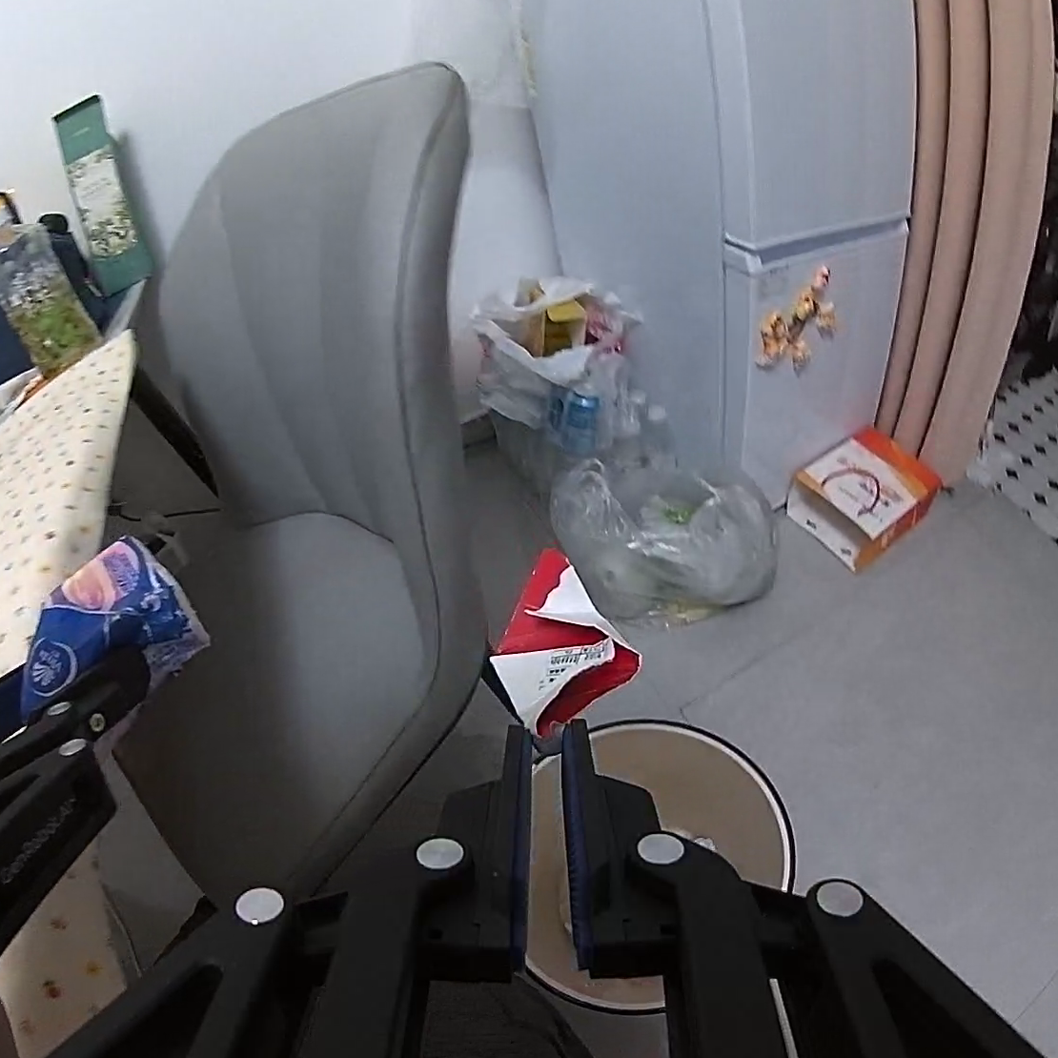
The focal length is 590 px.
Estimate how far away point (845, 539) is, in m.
1.003
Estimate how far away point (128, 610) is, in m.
0.155
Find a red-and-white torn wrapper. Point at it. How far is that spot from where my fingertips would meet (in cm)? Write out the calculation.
Where the fingertips would meet: pixel (542, 749), depth: about 12.9 cm
Red-and-white torn wrapper: pixel (562, 655), depth: about 15.9 cm
Forward = object depth - fingertip depth = 15.9 - 12.9 = 3.0 cm
Right of the fingertips: about 0.6 cm
Down from the fingertips: about -1.8 cm
Total distance = sqrt(forward^2 + right^2 + down^2) = sqrt(3.0^2 + 0.6^2 + (-1.8)^2) = 3.5 cm
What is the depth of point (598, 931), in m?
0.066
